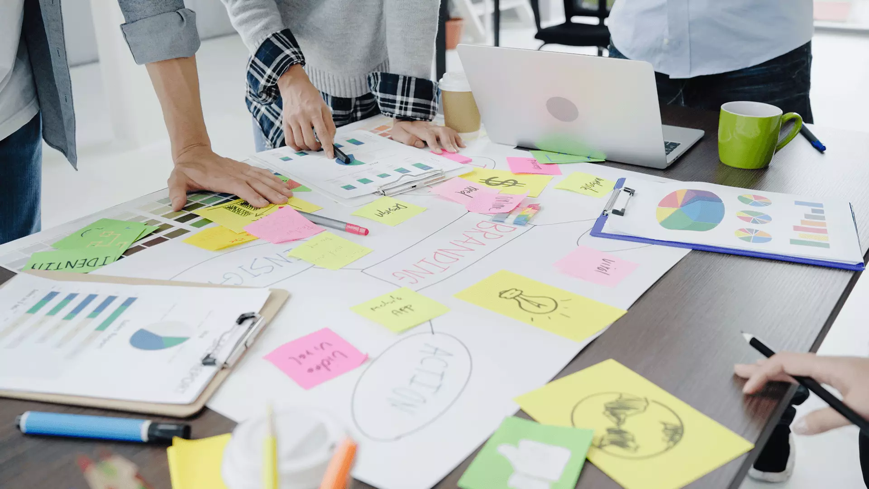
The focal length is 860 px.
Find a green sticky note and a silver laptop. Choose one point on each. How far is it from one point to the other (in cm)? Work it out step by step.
Green sticky note: pixel (74, 259), depth ≈ 92.3 cm
Silver laptop: pixel (573, 105), depth ≈ 116.1 cm
Offset in the image plane ≈ 61.0 cm
Depth offset = 116.1 - 92.3 = 23.8 cm
Total distance = √(offset in the image plane² + depth offset²) = √(61.0² + 23.8²) = 65.5 cm
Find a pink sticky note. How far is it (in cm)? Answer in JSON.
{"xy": [316, 357], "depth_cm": 75.4}
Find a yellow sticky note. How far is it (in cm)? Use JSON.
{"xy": [541, 304], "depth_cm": 82.6}
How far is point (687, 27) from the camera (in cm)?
141.7
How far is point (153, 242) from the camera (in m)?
0.967
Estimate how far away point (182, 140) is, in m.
1.172
